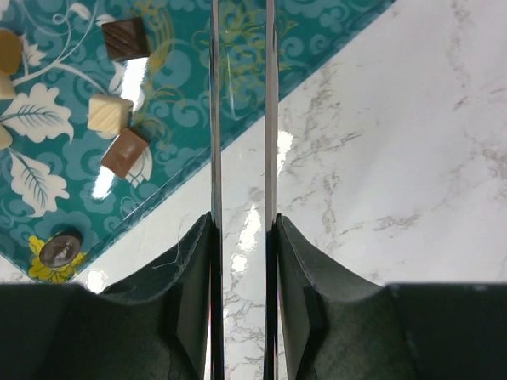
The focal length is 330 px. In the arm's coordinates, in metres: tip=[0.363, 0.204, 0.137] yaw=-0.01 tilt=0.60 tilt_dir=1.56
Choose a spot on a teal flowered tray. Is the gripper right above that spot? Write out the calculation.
Teal flowered tray: at (42, 186)
Where the gripper would land: (246, 161)
Offset right in the picture ≈ -0.167 m
Offset up in the picture ≈ -0.019 m
Picture right, in the arm's axes = (cos(yaw), sin(yaw)) = (cos(-0.01), sin(-0.01)) = (1.000, -0.010)
Picture up, in the arm's axes = (-sin(yaw), cos(yaw)) = (0.010, 1.000)
Move = offset right × picture right + offset up × picture up = -0.167 × (1.000, -0.010) + (-0.019) × (0.010, 1.000) = (-0.167, -0.017) m
Target = tip + move = (0.363, 0.204) + (-0.167, -0.017) = (0.196, 0.187) m
Distance to move = √((-0.167)² + (-0.017)²) = 0.168 m
Lined up (within 0.02 m)? 0.168 ≥ 0.02, so no
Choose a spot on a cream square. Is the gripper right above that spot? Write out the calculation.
Cream square: at (109, 111)
Where the gripper would land: (246, 161)
Offset right in the picture ≈ -0.097 m
Offset up in the picture ≈ 0.043 m
Picture right, in the arm's axes = (cos(yaw), sin(yaw)) = (cos(-0.01), sin(-0.01)) = (1.000, -0.010)
Picture up, in the arm's axes = (-sin(yaw), cos(yaw)) = (0.010, 1.000)
Move = offset right × picture right + offset up × picture up = -0.097 × (1.000, -0.010) + 0.043 × (0.010, 1.000) = (-0.097, 0.044) m
Target = tip + move = (0.363, 0.204) + (-0.097, 0.044) = (0.266, 0.248) m
Distance to move = √((-0.097)² + 0.044²) = 0.107 m
Lined up (within 0.02 m)? 0.107 ≥ 0.02, so no
